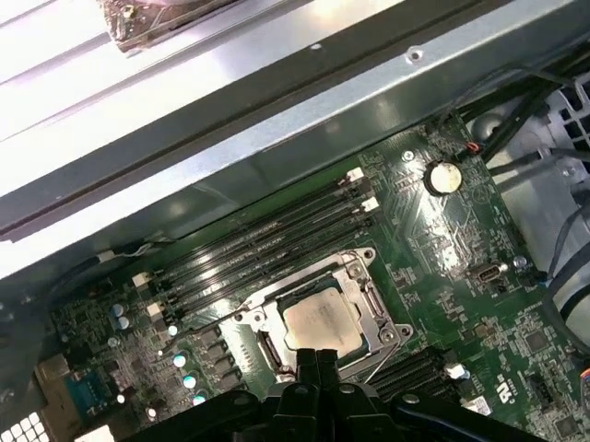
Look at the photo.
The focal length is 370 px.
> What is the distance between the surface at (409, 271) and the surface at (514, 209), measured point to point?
Approx. 8.9 cm.
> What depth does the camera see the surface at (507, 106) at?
Approx. 25.5 cm.
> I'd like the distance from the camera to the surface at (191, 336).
Approx. 23.9 cm.
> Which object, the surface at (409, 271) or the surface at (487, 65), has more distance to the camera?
The surface at (409, 271).
